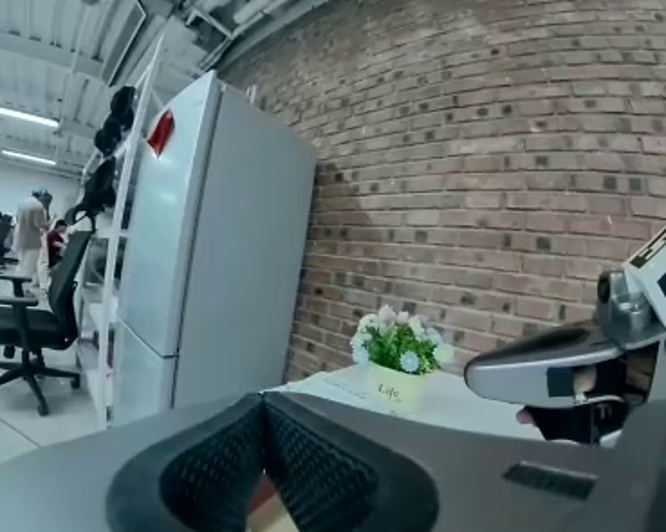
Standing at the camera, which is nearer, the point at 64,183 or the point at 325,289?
the point at 325,289

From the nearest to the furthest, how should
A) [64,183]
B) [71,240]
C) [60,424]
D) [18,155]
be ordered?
[60,424] → [71,240] → [18,155] → [64,183]

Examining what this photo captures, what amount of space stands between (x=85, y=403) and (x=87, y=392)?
125 millimetres

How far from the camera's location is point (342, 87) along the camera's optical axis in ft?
3.744

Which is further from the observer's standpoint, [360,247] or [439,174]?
[360,247]

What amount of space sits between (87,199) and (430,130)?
163.6cm

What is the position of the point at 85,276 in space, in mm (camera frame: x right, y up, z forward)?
(-1703, -80, 1392)

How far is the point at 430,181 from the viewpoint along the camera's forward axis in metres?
0.913

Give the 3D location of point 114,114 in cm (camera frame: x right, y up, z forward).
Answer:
(-106.5, 80.9, 98.6)

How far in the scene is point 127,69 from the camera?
1.647 metres

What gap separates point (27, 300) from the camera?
734 millimetres

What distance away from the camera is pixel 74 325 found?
1.046 m

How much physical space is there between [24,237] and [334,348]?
3842 millimetres

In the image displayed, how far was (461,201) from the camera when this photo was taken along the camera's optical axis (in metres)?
0.858

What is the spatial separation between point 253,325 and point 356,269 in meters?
0.426

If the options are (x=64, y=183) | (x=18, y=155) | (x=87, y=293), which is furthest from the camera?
(x=64, y=183)

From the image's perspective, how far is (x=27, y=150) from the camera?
2041 mm

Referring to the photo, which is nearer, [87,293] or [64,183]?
[87,293]

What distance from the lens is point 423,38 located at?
93.7 cm

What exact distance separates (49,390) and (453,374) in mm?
2015

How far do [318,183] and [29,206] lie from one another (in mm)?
3565

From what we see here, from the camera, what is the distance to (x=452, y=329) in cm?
83.3

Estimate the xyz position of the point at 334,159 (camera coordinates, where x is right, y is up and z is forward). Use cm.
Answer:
(2.0, 45.0, 113.2)
